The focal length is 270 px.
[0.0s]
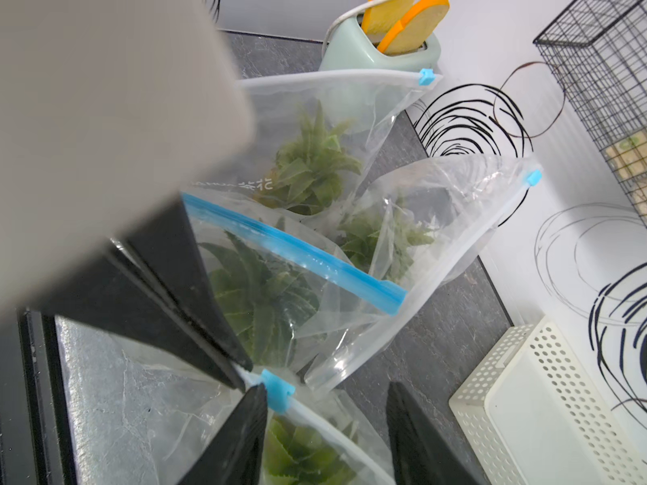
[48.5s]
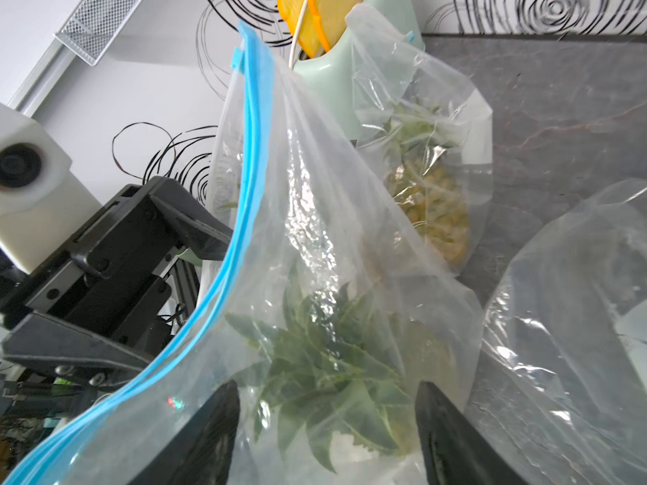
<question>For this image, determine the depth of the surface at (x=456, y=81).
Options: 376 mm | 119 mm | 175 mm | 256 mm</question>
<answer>256 mm</answer>
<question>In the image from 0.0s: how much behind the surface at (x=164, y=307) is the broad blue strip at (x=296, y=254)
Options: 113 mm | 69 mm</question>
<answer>69 mm</answer>
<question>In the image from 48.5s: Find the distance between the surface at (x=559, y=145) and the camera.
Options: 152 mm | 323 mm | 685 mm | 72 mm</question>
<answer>323 mm</answer>
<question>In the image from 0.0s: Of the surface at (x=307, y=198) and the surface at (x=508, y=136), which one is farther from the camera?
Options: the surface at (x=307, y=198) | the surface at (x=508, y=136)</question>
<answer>the surface at (x=508, y=136)</answer>
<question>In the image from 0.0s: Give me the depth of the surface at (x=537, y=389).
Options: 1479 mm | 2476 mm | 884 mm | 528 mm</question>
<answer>528 mm</answer>
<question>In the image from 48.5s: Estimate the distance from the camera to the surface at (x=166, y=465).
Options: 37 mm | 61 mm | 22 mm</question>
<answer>61 mm</answer>
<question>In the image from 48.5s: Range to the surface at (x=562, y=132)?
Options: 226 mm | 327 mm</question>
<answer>327 mm</answer>
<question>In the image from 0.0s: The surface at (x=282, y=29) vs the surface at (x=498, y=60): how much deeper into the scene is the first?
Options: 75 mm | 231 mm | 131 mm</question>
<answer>131 mm</answer>
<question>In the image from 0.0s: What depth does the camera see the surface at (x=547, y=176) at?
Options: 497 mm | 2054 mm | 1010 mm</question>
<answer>497 mm</answer>
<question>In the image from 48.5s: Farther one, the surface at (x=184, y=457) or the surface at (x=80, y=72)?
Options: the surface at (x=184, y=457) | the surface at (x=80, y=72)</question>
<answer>the surface at (x=80, y=72)</answer>
